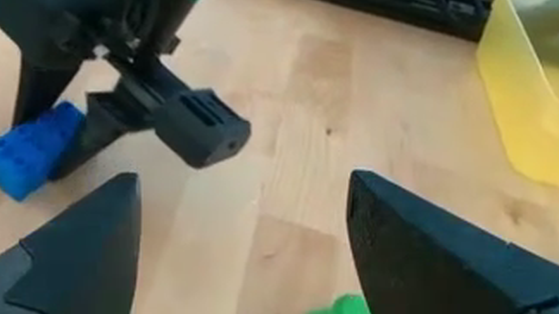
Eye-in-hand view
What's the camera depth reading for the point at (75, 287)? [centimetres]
6.6 cm

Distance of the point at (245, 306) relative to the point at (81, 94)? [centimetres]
18.5 cm

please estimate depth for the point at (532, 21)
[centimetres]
52.4 cm

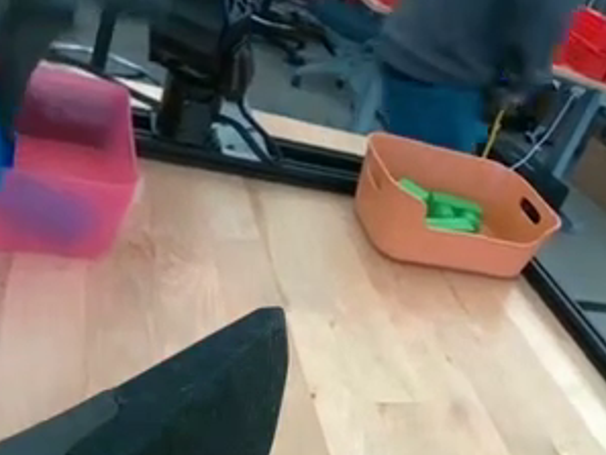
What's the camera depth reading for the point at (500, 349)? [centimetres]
56.0 cm

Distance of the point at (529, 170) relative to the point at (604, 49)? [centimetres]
67.6 cm

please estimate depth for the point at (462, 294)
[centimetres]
61.9 cm

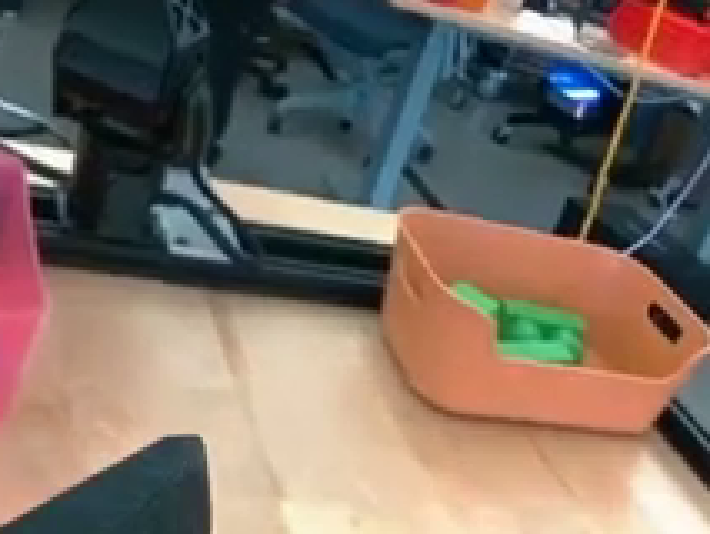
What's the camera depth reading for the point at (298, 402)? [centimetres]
60.7 cm

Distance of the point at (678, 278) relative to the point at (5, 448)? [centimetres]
286.3 cm

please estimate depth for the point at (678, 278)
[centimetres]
312.9 cm

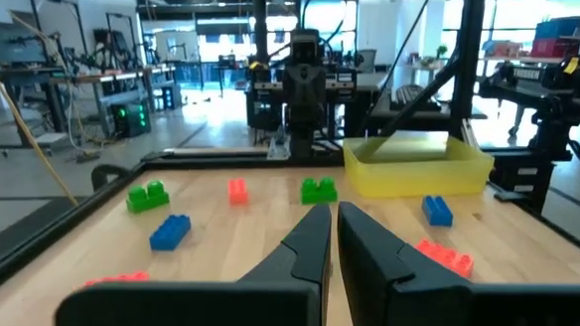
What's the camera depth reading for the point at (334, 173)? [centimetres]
69.7 cm

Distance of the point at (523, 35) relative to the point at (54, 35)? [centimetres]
607.6 cm

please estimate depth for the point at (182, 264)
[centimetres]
40.7 cm

